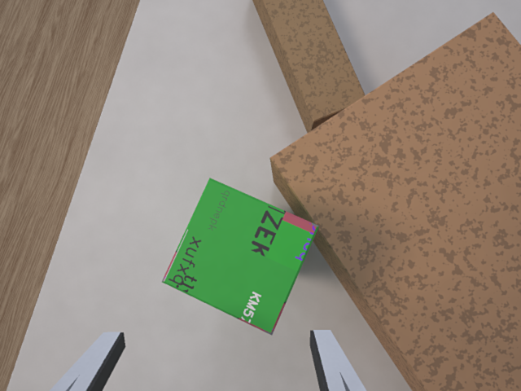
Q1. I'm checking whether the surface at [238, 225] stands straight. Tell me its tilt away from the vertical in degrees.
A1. Roughly 90°.

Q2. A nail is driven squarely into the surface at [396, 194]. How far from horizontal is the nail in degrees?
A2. Roughly 90°.

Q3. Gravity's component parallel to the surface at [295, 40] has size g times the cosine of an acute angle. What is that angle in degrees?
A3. Roughly 90°.

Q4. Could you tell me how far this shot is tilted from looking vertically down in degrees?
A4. Roughly 7°.

